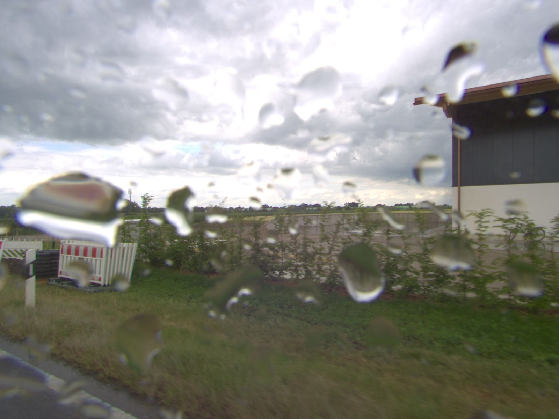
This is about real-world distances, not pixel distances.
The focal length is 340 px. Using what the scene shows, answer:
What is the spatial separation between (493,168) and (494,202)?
6.28 feet

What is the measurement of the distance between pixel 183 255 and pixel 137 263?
2.14 metres

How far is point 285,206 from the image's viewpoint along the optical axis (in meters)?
8.33

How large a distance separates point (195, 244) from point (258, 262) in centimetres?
239

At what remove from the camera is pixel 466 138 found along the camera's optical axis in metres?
20.3

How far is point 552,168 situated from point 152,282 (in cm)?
2043

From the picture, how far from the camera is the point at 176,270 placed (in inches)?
401

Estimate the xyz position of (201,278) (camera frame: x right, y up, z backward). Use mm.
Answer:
(-2070, -1743, -9092)

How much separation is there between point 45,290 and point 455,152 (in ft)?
68.9

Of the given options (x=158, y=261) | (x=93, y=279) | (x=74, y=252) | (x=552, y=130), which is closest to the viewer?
(x=93, y=279)

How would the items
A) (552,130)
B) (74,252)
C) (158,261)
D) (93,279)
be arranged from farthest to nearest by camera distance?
(552,130) → (158,261) → (74,252) → (93,279)

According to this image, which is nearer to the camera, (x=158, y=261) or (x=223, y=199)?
(x=223, y=199)

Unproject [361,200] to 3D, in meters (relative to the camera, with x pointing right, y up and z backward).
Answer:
(1.72, 0.18, -7.18)

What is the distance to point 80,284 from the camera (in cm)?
982

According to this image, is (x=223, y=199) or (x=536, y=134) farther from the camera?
(x=536, y=134)

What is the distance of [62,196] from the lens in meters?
20.7

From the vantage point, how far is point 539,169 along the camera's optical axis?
18253 mm

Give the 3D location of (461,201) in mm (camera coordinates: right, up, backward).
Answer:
(10966, 422, -20361)

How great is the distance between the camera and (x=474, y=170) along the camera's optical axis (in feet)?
65.7

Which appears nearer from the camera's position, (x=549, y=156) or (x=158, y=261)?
(x=158, y=261)

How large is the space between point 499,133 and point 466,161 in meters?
2.22

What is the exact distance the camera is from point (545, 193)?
18.1 meters

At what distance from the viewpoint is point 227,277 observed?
9.09 m
